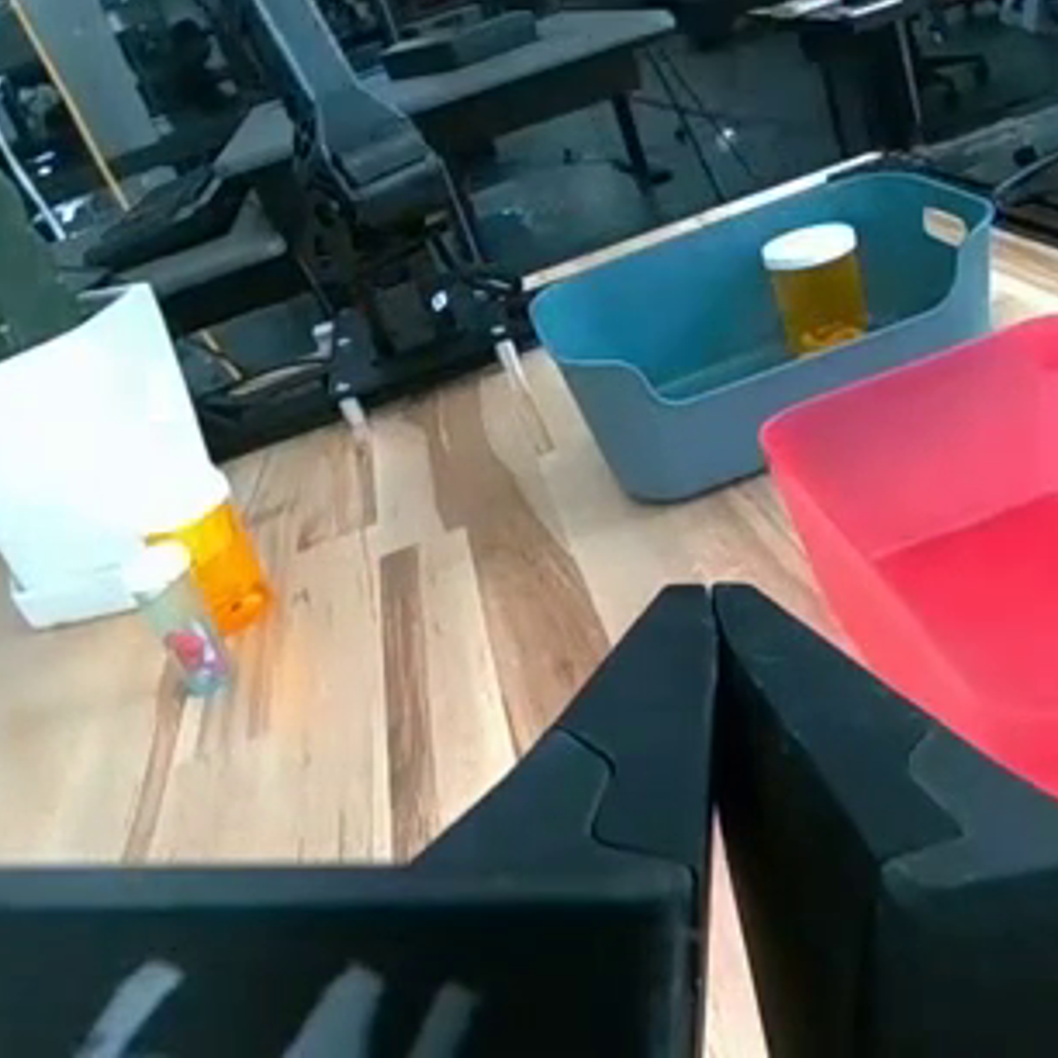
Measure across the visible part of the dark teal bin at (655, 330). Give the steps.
Physical span ≈ 18.7 cm
Opposite edges: (581, 407), (987, 249)
Span in pixels = √((987 - 581)² + (407 - 249)²) = 436 px
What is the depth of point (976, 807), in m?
0.063
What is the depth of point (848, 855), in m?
0.061
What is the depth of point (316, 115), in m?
0.681
